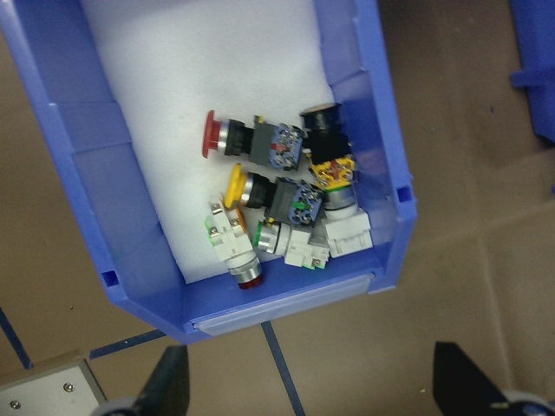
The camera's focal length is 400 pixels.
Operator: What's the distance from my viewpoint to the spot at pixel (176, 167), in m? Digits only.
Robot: 0.349
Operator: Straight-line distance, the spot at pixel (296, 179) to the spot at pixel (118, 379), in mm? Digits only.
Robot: 291
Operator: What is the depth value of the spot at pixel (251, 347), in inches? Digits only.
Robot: 16.7
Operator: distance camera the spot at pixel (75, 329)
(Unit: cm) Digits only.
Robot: 40.7
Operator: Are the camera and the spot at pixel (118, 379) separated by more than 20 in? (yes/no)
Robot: No
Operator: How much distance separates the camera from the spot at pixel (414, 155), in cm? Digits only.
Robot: 38.6
